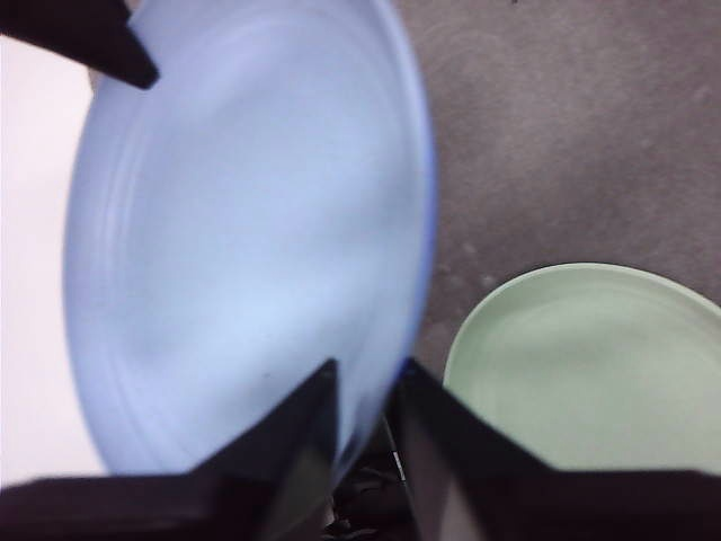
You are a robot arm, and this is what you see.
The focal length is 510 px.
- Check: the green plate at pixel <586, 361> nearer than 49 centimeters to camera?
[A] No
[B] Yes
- B
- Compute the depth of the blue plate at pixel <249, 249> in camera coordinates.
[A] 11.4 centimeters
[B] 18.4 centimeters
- B
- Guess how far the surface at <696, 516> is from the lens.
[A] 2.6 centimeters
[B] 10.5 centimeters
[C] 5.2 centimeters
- C
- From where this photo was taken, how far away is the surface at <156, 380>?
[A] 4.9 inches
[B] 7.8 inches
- B
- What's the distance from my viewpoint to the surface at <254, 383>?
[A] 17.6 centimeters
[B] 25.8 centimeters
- A
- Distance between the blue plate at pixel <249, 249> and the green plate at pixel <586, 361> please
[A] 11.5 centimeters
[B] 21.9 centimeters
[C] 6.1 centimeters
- B
